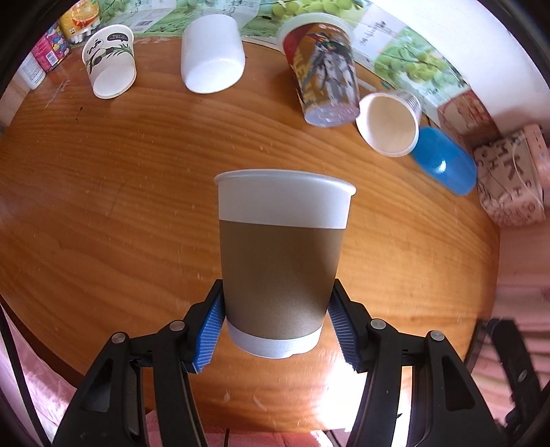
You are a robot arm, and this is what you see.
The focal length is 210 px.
From the viewpoint of this photo, the wooden table at x=103, y=206 is 6 in away.
In camera coordinates, the brown paper cup at x=280, y=254 has a depth of 3 in.
The white cup at x=211, y=53 and the robot-print cup at x=323, y=72 sit about 4 in from each other.
Between the white cup at x=211, y=53 and the blue cup at x=445, y=160, the more distant from the lens is the blue cup.
Of the robot-print cup at x=323, y=72 and the checked cup at x=390, y=120, the one sitting further away is the checked cup.
Looking through the camera, the surface at x=215, y=192 is about 7 in away.
The distance from the camera to the surface at x=146, y=106 is 6 in.
